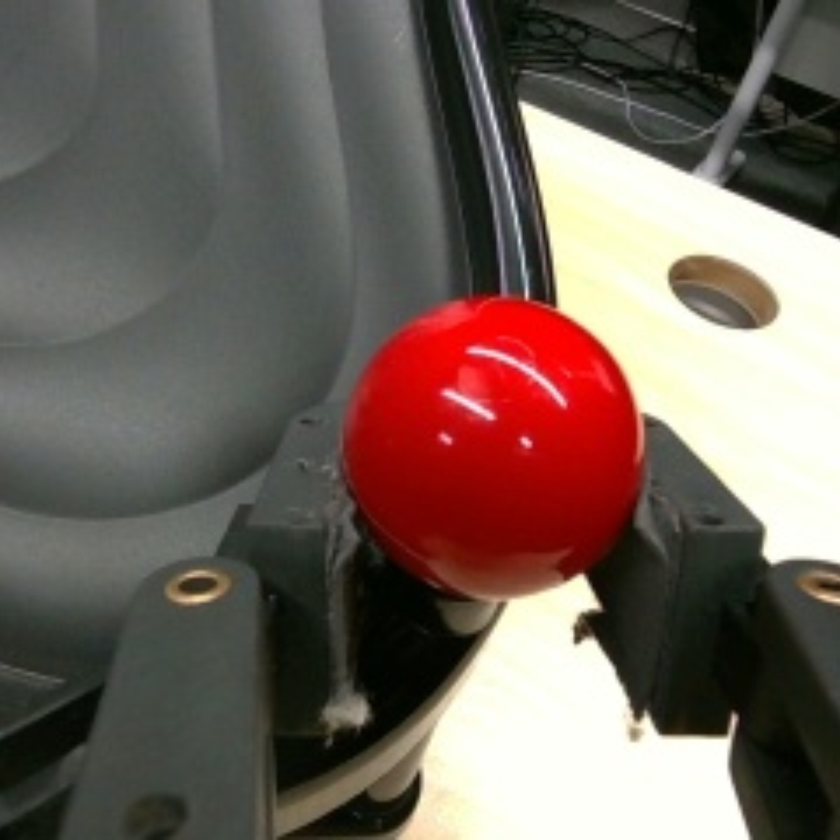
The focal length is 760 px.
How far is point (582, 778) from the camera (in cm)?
19.4
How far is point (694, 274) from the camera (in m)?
0.353
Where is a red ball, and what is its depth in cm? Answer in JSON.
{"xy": [491, 418], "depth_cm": 7.8}
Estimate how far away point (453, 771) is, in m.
0.191
